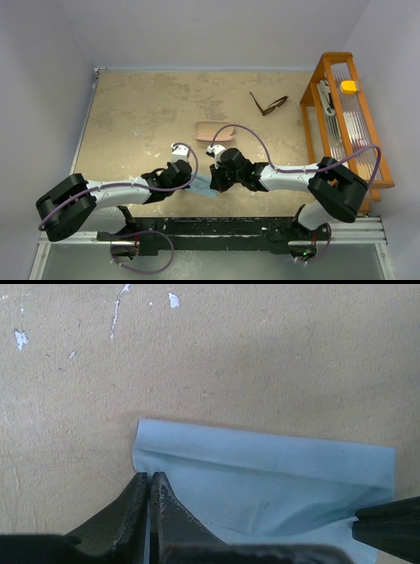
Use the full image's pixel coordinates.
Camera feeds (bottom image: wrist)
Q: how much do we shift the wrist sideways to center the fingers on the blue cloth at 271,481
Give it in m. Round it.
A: right by 0.06
